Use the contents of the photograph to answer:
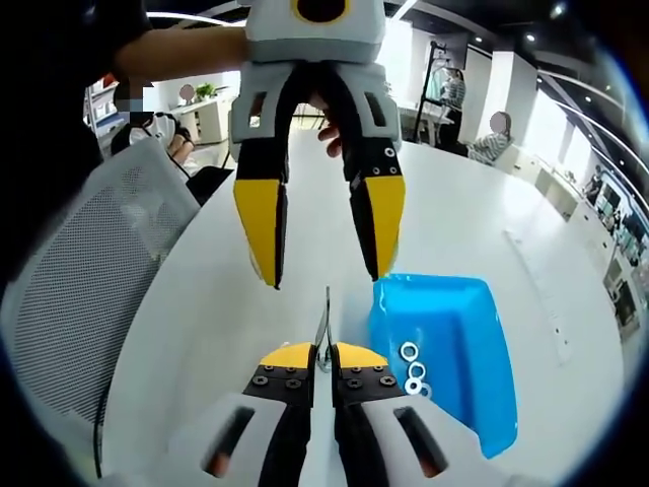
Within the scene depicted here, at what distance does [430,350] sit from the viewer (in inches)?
6.77

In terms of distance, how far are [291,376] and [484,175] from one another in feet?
2.517

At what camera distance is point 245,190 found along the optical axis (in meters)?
0.088

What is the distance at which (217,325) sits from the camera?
0.595 feet

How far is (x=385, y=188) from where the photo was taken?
95 mm

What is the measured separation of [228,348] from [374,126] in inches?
8.04

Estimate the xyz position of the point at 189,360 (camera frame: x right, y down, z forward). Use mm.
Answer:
(-128, 105, 150)

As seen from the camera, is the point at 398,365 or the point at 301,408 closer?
the point at 301,408

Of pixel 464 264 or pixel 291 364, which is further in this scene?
pixel 464 264

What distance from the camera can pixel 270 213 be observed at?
0.089 m

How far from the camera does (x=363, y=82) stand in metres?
0.092

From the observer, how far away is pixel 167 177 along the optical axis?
25.4 cm

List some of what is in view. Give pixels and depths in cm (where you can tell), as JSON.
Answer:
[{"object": "blue container", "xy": [461, 305], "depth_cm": 18.8}, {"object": "tweezers", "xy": [325, 318]}]

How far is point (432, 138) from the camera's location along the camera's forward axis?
6.064 ft

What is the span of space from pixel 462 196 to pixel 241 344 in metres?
0.491

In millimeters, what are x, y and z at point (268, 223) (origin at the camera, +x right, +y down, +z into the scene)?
(-25, -10, 89)

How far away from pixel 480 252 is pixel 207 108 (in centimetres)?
360.6

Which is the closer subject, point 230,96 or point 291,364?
point 291,364
